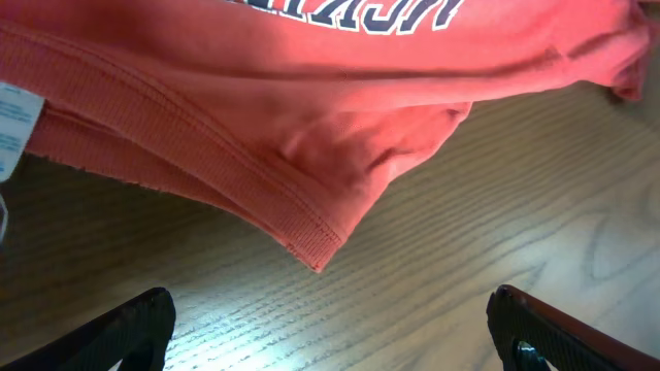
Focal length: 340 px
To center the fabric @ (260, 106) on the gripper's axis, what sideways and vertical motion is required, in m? left: 0.028 meters; up: 0.043 meters
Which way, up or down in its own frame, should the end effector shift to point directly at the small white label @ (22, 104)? up
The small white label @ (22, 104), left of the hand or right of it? left
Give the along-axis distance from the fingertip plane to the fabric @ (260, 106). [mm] 61 millimeters
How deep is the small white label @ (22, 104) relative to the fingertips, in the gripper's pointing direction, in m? 0.028 meters
